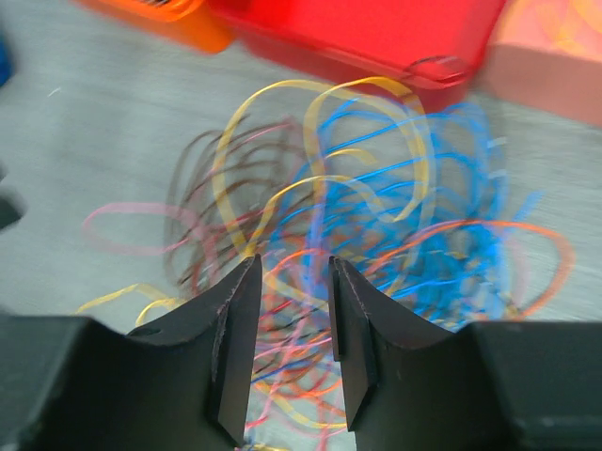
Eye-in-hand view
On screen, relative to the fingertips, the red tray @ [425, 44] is higher.
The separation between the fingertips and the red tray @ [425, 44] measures 20.2 cm.
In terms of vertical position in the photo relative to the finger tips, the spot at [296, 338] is further down.
